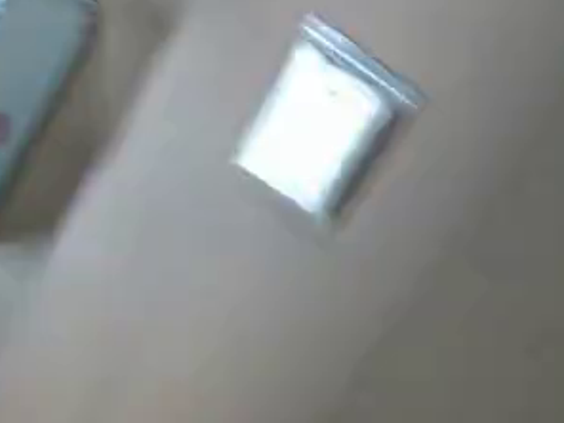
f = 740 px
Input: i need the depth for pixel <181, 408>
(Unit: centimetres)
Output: 58.4
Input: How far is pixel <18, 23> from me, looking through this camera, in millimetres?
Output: 519
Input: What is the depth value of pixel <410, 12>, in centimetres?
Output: 51.7
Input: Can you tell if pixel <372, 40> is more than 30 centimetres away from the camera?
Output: yes
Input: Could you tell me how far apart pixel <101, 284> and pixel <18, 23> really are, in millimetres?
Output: 218
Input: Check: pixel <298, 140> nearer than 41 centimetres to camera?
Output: no
